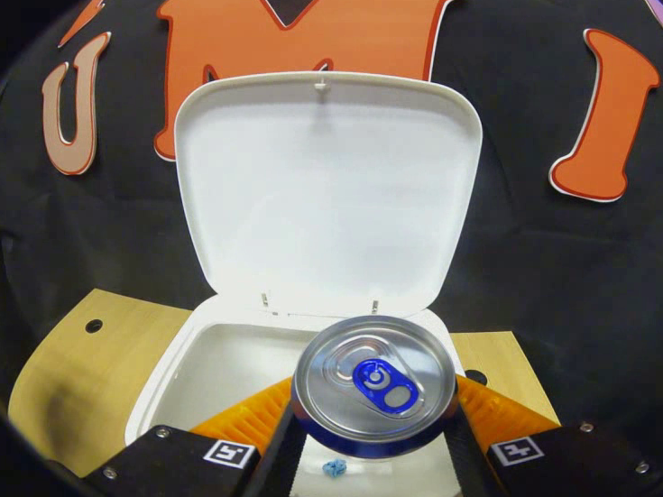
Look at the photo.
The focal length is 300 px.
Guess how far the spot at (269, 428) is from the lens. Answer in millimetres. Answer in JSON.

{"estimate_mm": 88}

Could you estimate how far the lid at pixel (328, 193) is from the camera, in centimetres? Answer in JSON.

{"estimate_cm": 17.5}

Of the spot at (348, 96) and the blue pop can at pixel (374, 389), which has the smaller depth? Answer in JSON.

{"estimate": "blue pop can at pixel (374, 389)"}

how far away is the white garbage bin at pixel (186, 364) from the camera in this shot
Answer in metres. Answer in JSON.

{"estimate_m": 0.178}

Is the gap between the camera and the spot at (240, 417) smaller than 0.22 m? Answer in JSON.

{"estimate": true}

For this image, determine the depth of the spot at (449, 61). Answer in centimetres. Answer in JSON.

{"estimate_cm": 22.4}

